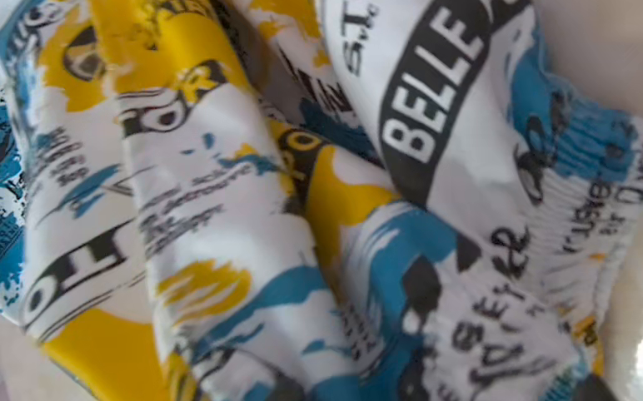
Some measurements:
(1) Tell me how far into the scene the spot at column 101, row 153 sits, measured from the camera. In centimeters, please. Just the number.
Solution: 17.4
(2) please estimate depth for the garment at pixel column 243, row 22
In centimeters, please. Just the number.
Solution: 18.9
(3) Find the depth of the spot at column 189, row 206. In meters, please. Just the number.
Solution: 0.146
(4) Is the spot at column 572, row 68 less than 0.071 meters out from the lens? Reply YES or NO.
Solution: NO
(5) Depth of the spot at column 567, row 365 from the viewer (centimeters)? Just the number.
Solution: 10.9
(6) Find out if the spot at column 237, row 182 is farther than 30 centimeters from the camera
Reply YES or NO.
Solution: NO
